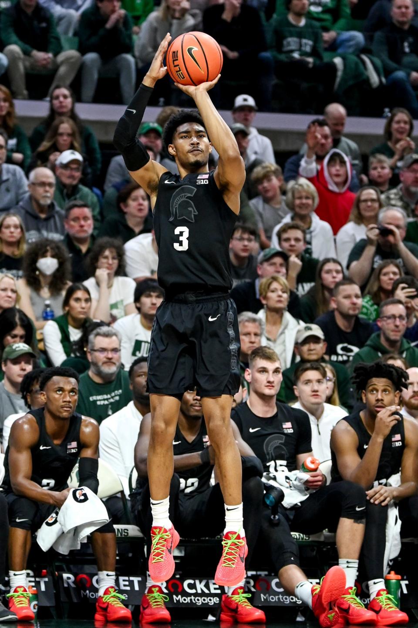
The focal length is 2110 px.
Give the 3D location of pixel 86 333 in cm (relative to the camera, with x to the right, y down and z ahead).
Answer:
(-98, 16, 1686)

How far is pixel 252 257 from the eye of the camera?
2062 cm

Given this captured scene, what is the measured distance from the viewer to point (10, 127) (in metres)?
22.9

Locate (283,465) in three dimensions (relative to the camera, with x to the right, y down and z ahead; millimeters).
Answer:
(507, 1038, 14414)

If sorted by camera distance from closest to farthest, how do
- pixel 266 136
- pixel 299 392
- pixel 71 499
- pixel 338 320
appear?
pixel 71 499 < pixel 299 392 < pixel 338 320 < pixel 266 136

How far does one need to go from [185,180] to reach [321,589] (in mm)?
2805

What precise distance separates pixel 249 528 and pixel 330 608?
872mm

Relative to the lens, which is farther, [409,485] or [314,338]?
[314,338]

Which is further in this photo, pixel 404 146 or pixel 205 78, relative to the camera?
pixel 404 146

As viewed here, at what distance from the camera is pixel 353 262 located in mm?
20687

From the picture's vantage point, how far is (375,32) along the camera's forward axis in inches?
1108

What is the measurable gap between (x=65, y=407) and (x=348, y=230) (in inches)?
354

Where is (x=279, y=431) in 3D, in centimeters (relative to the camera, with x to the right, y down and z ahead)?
(49, 81, 1455)

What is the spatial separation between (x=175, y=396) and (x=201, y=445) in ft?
11.1

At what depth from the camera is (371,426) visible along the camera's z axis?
45.5 feet

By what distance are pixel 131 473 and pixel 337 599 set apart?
8.45 feet

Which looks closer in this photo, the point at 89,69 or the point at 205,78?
the point at 205,78

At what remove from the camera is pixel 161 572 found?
10414mm

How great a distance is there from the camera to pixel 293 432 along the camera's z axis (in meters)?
14.6

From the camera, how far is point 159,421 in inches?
415

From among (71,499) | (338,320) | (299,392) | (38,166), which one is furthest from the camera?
(38,166)

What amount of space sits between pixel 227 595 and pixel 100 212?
33.3 feet

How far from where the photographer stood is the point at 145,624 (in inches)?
485
